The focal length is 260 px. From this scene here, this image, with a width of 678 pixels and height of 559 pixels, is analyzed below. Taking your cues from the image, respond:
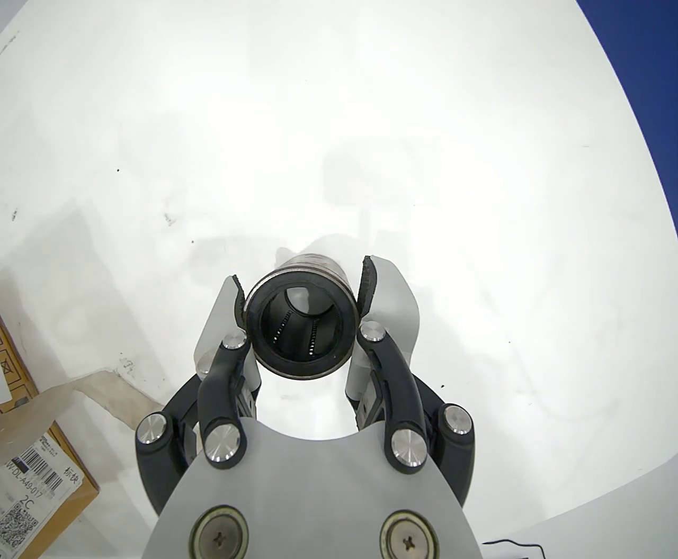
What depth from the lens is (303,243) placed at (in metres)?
0.648

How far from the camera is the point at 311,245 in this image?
2.123ft

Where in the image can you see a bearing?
(299,339)

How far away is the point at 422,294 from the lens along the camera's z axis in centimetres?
66.0
